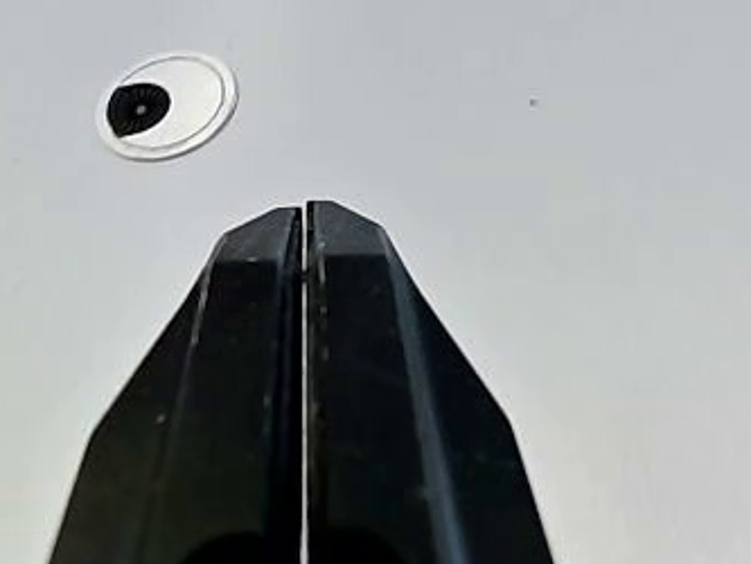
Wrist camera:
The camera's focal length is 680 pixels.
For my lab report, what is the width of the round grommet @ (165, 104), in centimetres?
6.1 centimetres
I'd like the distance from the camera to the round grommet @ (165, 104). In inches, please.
11.4 inches
